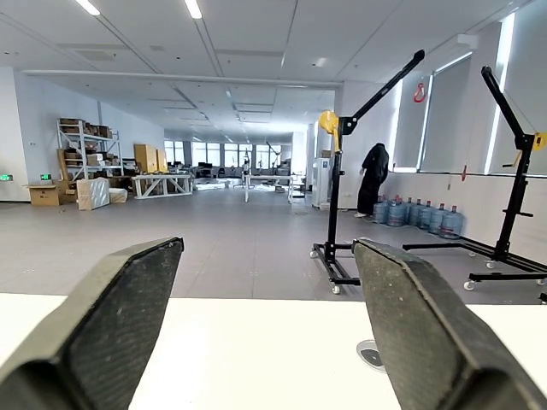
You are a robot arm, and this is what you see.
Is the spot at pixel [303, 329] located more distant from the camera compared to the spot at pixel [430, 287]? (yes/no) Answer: yes
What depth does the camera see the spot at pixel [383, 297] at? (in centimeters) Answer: about 7.7 centimeters
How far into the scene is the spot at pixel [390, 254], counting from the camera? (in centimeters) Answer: about 7.5 centimeters
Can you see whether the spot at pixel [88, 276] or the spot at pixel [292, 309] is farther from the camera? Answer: the spot at pixel [292, 309]
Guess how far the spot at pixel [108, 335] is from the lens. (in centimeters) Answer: about 5.8 centimeters
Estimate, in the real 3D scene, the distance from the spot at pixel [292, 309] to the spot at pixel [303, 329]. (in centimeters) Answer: about 5.1 centimeters
